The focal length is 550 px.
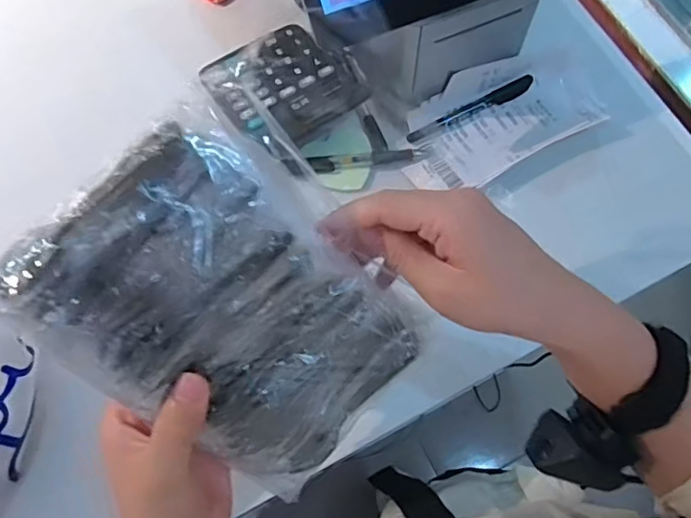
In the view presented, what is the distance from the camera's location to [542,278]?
0.29 metres

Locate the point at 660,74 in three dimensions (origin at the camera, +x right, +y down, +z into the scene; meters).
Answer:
(0.866, -0.507, 1.458)

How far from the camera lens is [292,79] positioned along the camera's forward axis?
1.738ft

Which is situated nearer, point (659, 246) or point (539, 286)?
point (539, 286)

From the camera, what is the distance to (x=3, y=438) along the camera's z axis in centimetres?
39.8

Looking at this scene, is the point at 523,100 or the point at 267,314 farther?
the point at 523,100

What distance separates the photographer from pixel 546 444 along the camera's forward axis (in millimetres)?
312

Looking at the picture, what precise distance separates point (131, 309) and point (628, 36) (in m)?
1.67

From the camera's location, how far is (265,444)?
11.96 inches

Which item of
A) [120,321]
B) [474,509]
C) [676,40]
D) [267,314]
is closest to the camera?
[120,321]

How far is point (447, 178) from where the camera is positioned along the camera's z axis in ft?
1.66

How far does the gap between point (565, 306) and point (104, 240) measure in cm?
22.7

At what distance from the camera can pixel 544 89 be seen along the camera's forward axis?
1.756 feet

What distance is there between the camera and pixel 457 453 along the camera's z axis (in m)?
1.20

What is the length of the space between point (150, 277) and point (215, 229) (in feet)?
0.12

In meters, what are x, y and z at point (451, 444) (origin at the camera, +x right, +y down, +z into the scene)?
(0.236, 0.411, 1.207)

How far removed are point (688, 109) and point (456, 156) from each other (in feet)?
4.12

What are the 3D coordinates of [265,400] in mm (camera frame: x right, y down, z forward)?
(-42, 75, 296)

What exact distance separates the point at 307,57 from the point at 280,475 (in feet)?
1.27

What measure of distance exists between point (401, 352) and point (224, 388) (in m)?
0.10

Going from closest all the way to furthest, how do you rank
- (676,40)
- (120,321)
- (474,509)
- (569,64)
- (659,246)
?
1. (120,321)
2. (474,509)
3. (659,246)
4. (569,64)
5. (676,40)

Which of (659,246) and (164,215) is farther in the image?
(659,246)

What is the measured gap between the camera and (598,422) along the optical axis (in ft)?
1.02
